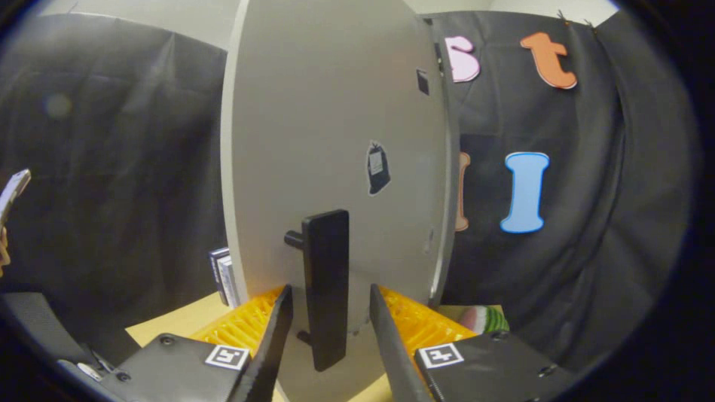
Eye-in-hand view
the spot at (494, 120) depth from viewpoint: 639 millimetres
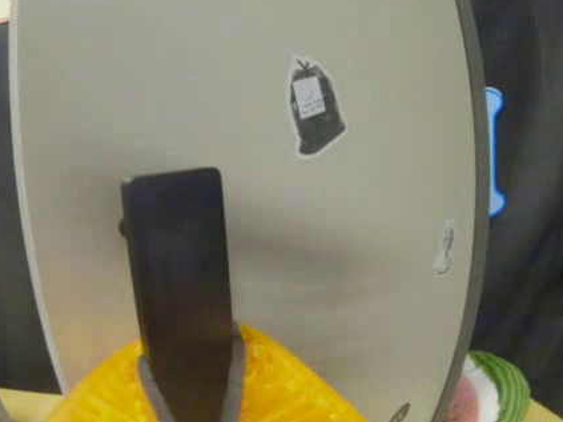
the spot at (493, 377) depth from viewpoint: 567 millimetres
